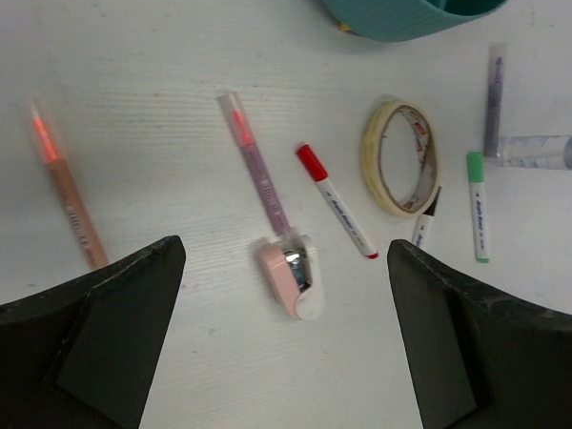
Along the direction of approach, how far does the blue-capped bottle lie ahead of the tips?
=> Approximately 172 mm
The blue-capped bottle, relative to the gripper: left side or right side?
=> Right
